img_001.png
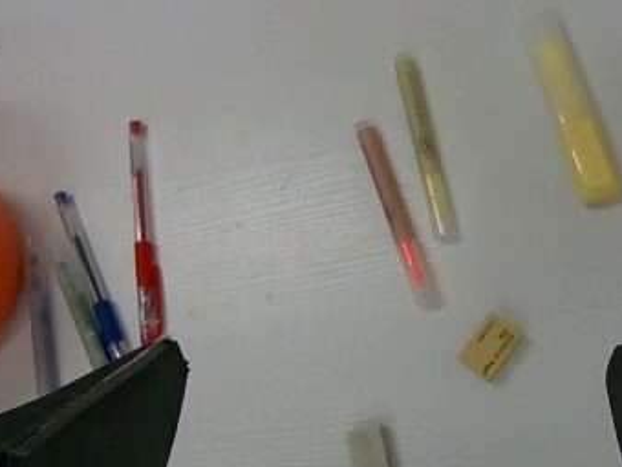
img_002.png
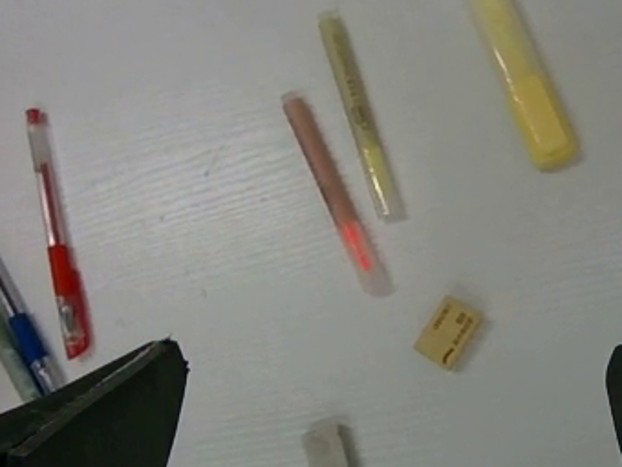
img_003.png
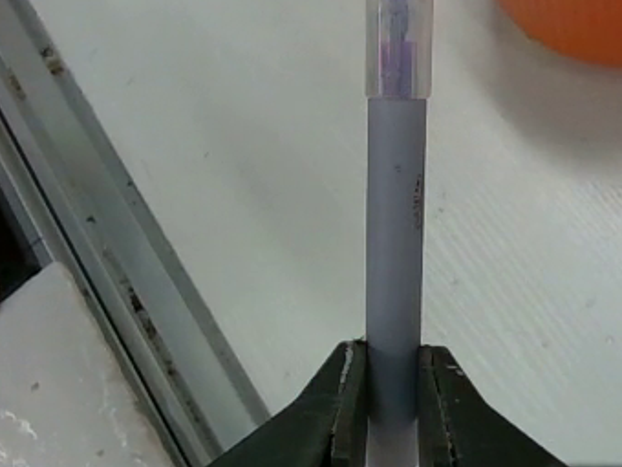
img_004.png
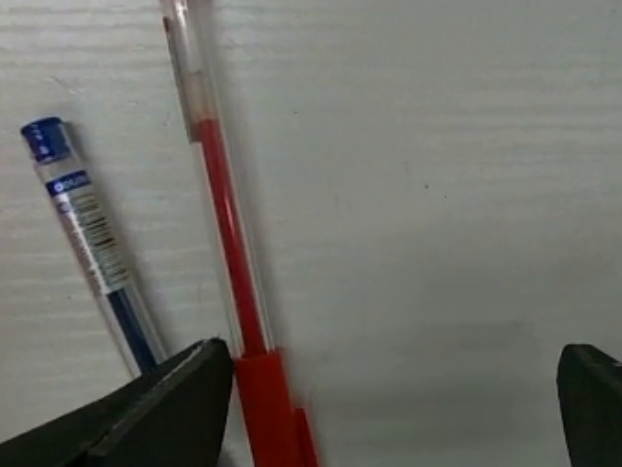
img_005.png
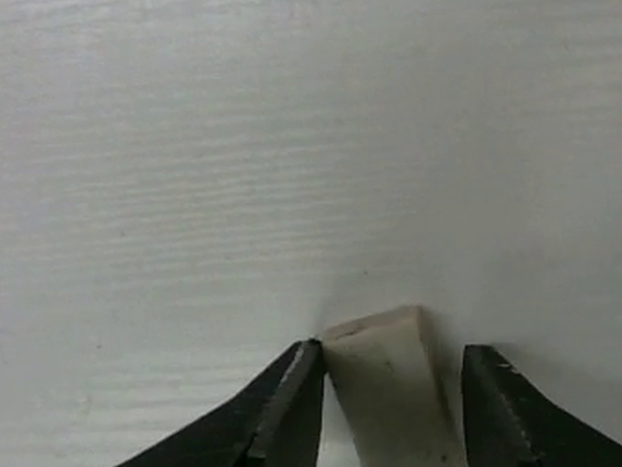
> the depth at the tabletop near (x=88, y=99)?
The depth at the tabletop near (x=88, y=99) is 0.154 m.
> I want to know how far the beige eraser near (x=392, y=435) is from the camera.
The beige eraser near (x=392, y=435) lies at roughly 0.148 m from the camera.
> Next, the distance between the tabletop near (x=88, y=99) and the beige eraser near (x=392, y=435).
The real-world distance between the tabletop near (x=88, y=99) and the beige eraser near (x=392, y=435) is approximately 0.093 m.
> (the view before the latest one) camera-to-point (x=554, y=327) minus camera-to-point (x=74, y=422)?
The range offset of point (x=554, y=327) beyond point (x=74, y=422) is 0.056 m.
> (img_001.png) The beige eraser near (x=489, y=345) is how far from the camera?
The distance between the camera and the beige eraser near (x=489, y=345) comes out to 0.380 m.
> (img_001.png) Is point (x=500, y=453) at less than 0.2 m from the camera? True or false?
false
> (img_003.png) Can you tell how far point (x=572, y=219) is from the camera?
Measured from the camera, point (x=572, y=219) is 0.311 m away.
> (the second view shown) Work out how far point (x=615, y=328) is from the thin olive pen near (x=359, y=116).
From point (x=615, y=328) to the thin olive pen near (x=359, y=116) it is 0.171 m.
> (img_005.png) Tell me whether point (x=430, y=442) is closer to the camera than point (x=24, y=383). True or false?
true
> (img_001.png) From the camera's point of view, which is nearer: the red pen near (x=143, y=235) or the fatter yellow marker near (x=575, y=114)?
Checking the red pen near (x=143, y=235) against the fatter yellow marker near (x=575, y=114), the one with less depth is the fatter yellow marker.
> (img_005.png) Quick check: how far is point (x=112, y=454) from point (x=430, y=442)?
Going straight from point (x=112, y=454) to point (x=430, y=442) covers 0.073 m.
